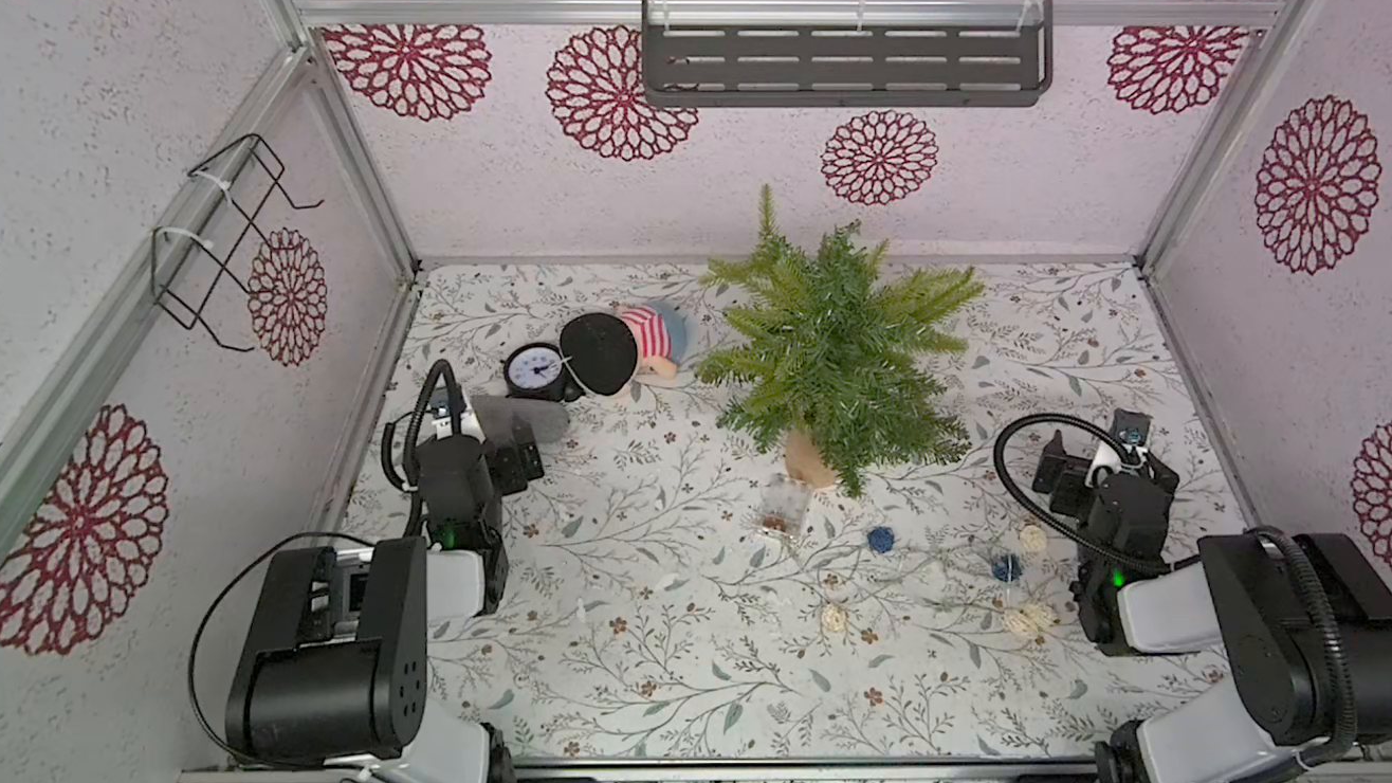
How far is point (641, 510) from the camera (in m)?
0.969
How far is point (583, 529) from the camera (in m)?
0.955
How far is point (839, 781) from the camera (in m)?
0.788
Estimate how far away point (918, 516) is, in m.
0.967
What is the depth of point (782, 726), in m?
0.812
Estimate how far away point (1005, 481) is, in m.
0.771
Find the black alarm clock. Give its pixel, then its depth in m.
(531, 369), 1.077 m
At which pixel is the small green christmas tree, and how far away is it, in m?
(838, 351), 0.758 m
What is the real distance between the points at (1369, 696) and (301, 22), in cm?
117.0
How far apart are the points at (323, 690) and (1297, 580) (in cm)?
62.7
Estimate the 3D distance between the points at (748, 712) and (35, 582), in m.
0.631
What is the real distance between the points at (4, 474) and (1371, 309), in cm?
127.0
